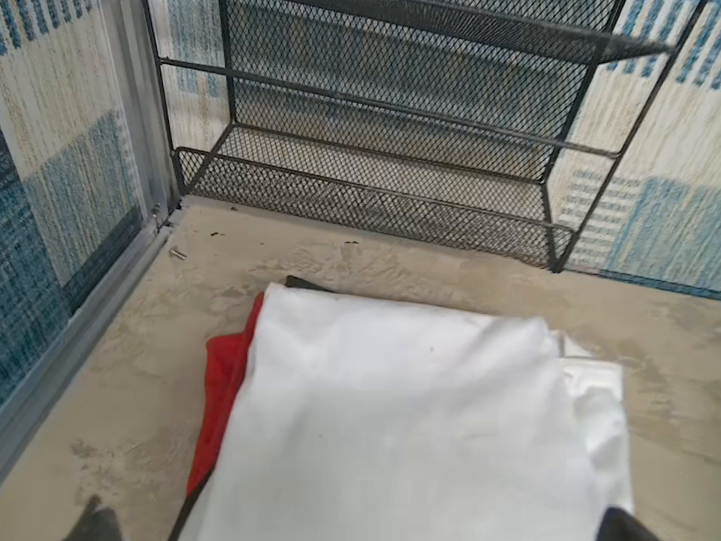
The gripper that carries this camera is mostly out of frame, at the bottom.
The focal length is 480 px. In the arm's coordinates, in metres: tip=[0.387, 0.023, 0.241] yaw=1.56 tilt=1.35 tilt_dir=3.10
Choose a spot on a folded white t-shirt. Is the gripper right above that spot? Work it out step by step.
Folded white t-shirt: at (389, 471)
Spot straight below the gripper: below the image
Gap right in the image ≈ 0.036 m
Gap up in the image ≈ 0.092 m
Image right, in the arm's axes = (cos(yaw), sin(yaw)) = (cos(1.56), sin(1.56)) = (0.011, 1.000)
Image up, in the arm's axes = (-sin(yaw), cos(yaw)) = (-1.000, 0.011)
Move = gap right × image right + gap up × image up = 0.036 × (0.011, 1.000) + 0.092 × (-1.000, 0.011) = (-0.092, 0.037) m
New position = tip + move = (0.387, 0.023) + (-0.092, 0.037) = (0.295, 0.060) m
Distance to move = √((-0.092)² + 0.037²) = 0.099 m
Lined up (within 0.02 m)? 0.099 ≥ 0.02, so no
